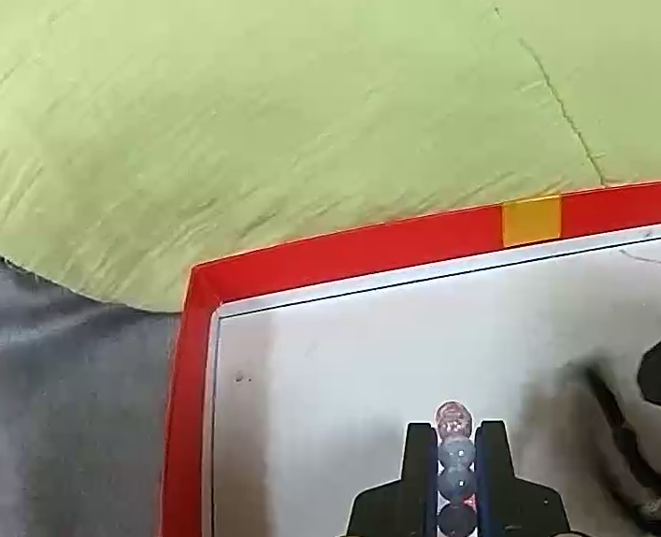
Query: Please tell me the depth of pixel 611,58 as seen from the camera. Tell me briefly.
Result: Maybe 20.4 cm.
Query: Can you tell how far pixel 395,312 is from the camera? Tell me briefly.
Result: Close to 22.5 cm.
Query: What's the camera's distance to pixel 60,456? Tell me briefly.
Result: The camera is 21.2 cm from pixel 60,456.
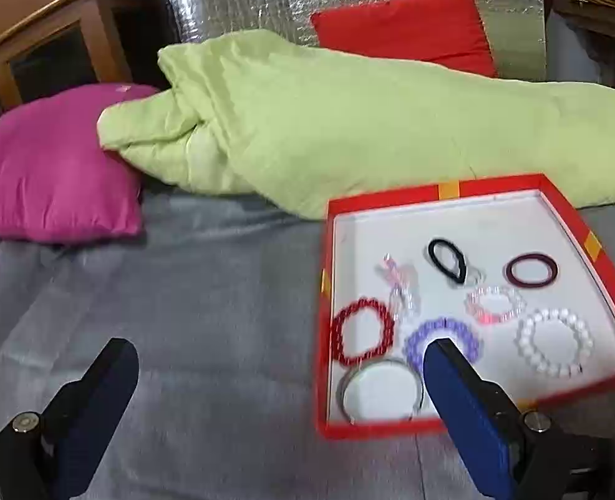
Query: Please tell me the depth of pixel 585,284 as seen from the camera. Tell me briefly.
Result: Maybe 28.9 cm.
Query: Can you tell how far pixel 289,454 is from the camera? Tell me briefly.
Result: Close to 24.4 cm.
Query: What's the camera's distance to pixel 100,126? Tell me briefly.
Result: The camera is 43.9 cm from pixel 100,126.
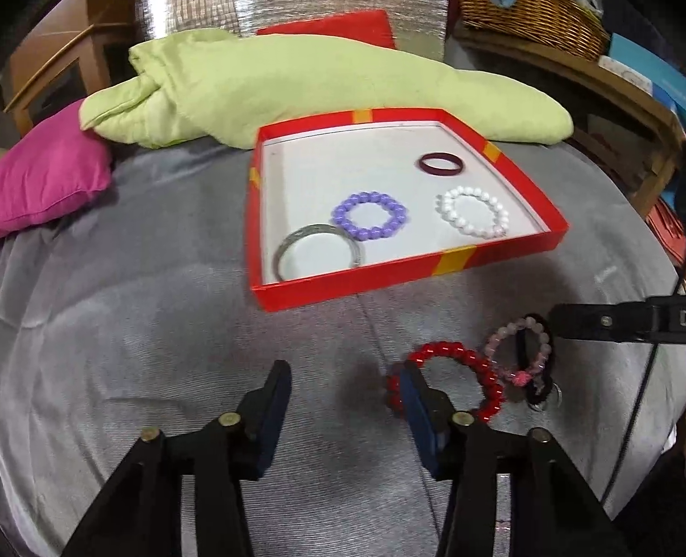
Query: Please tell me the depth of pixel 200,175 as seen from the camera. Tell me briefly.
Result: Maybe 32.0 cm.
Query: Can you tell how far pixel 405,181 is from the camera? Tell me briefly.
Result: Close to 25.8 cm.
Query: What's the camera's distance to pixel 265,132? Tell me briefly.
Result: The camera is 32.1 cm from pixel 265,132.
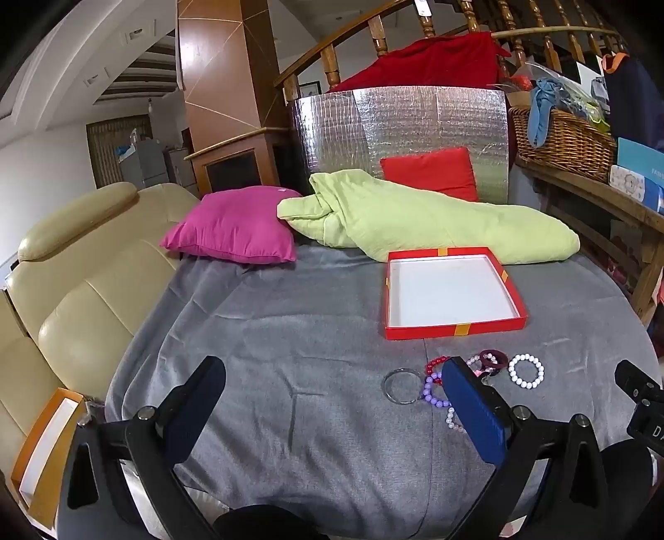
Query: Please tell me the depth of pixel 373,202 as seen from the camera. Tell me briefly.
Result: Maybe 61.8 cm.
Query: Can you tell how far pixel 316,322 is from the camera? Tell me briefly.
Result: Close to 49.7 cm.
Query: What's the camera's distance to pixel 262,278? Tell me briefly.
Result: The camera is 70.3 cm from pixel 262,278.
